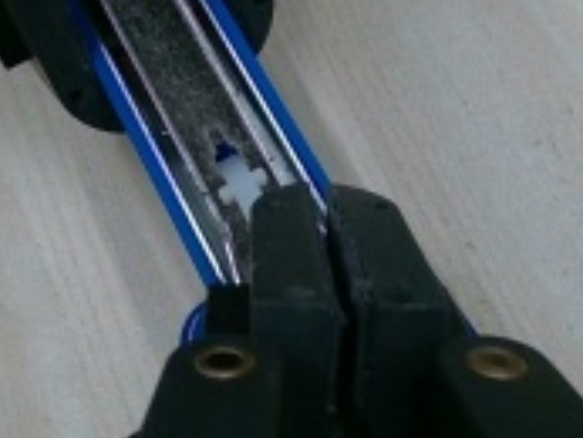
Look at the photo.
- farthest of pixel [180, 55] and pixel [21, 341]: pixel [21, 341]
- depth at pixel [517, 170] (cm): 15.2
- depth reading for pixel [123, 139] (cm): 16.0
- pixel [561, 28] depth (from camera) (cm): 16.1
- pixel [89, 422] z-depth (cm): 14.2
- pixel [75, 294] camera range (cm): 15.0
